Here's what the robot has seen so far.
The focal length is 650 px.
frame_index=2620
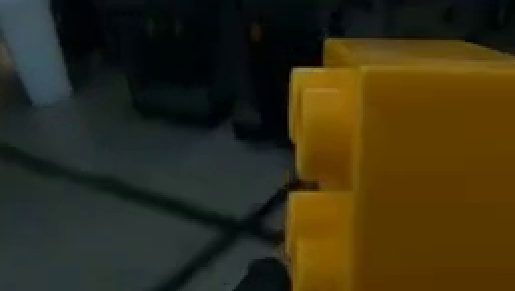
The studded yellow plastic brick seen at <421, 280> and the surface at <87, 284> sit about 2.13 m from each other.
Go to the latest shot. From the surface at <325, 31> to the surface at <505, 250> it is 2.37 m.
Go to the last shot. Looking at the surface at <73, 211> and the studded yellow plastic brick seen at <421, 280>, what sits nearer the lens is the studded yellow plastic brick seen at <421, 280>.
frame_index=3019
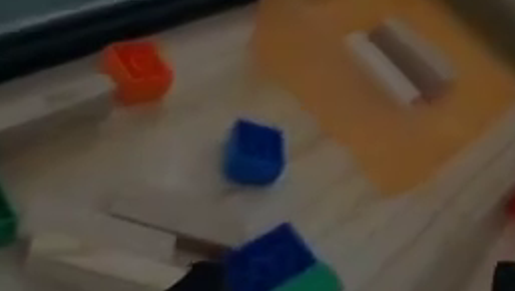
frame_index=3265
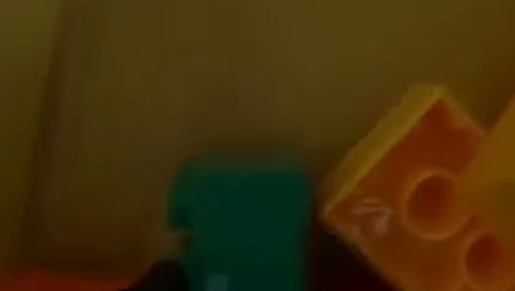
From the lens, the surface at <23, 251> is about 0.14 m away.
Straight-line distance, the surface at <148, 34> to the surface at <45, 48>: 0.02 m.
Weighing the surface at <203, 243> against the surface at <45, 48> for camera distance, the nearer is the surface at <203, 243>.
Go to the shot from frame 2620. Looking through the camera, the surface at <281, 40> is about 2.46 m away.
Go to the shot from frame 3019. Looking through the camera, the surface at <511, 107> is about 0.58 m away.
